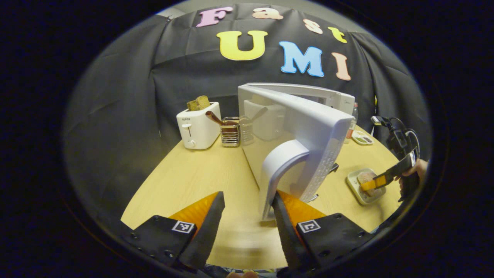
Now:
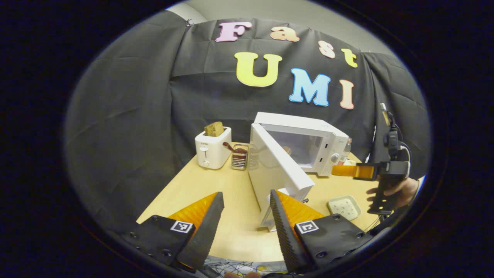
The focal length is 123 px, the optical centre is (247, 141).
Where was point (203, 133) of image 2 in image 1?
[187, 110]
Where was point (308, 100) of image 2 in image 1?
[302, 71]
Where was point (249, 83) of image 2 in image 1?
[235, 58]
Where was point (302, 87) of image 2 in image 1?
[294, 58]
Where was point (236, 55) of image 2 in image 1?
[218, 34]
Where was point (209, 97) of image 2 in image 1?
[193, 77]
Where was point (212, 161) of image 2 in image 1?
[198, 140]
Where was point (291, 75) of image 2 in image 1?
[280, 48]
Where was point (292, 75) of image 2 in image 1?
[281, 47]
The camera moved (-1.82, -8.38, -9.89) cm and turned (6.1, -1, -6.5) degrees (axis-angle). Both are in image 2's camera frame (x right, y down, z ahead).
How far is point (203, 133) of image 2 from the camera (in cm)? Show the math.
In image 1: (187, 110)
Lens distortion: too large to triangulate
Depth ~ 60.0 cm
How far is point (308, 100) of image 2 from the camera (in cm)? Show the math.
In image 1: (302, 71)
Lens distortion: too large to triangulate
Depth ~ 87.0 cm
